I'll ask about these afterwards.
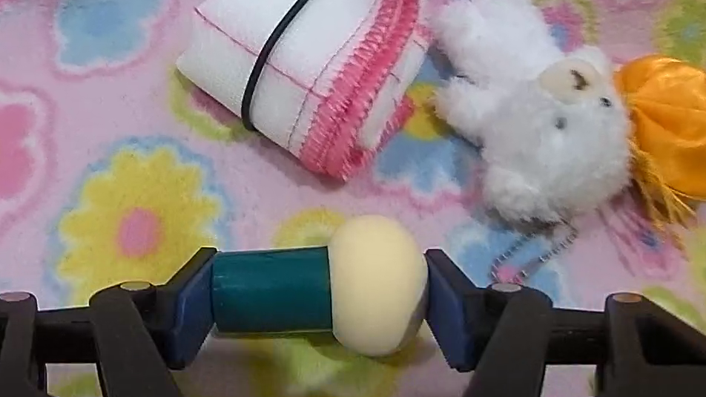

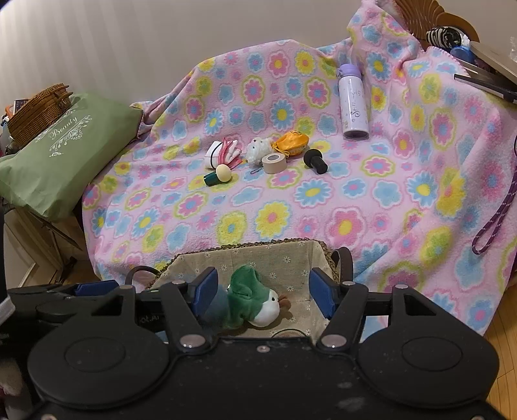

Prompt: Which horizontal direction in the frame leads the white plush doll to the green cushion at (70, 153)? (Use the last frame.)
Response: left

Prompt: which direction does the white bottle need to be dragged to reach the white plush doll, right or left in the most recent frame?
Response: left

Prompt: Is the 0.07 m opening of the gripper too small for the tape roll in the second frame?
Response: No

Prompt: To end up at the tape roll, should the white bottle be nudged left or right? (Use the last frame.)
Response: left

